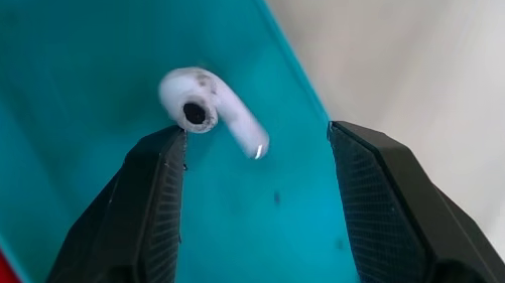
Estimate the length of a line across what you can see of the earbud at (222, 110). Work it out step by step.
Physical size ≈ 3.1 cm
Opposite edges: (159, 85), (262, 127)
Apparent size = √((262 − 159)² + (127 − 85)²) = 111 px
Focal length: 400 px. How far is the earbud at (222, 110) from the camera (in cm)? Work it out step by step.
Depth = focal length × physical size ÷ apparent size = 400 × 3.1 ÷ 111 = 11.2 cm
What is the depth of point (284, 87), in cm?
11.9
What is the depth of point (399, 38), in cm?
13.7
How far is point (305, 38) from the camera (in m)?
0.13
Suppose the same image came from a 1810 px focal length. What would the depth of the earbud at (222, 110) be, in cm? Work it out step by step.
Depth = focal length × physical size ÷ apparent size = 1810 × 3.1 ÷ 111 = 50.5 cm
